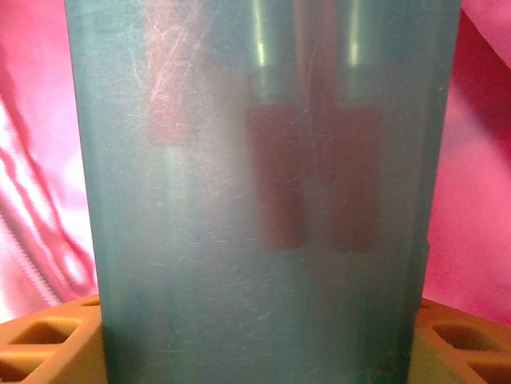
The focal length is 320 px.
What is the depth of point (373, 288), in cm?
6.2
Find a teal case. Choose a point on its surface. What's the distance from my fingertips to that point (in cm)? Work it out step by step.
Where the fingertips would meet: pixel (255, 303), depth ≈ 9.4 cm
Teal case: pixel (255, 201), depth ≈ 5.8 cm
Ahead = object depth − fingertip depth = 5.8 − 9.4 = -3.6 cm
Right of the fingertips ≈ 0.0 cm
Down from the fingertips ≈ -3.2 cm
Straight-line distance = √(ahead² + right² + down²) = √((-3.6)² + 0.0² + (-3.2)²) = 4.8 cm
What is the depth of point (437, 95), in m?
0.06
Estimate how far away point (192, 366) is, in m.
0.07
